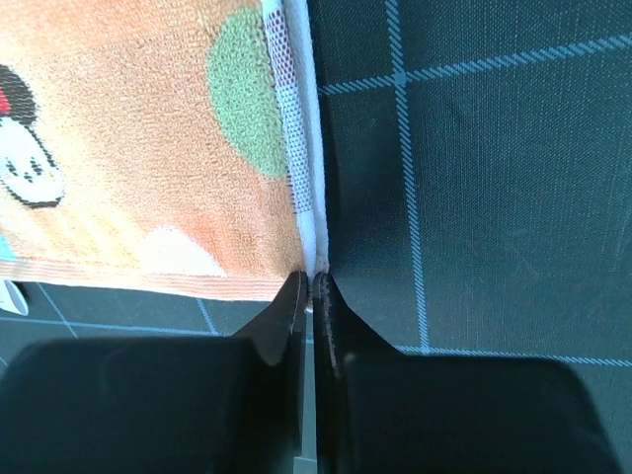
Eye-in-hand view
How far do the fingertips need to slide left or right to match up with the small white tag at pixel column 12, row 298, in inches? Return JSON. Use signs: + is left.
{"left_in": 7.1}
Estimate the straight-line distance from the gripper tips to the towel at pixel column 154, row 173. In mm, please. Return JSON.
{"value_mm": 72}
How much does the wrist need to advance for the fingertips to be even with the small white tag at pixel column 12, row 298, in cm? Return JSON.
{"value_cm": 3.6}
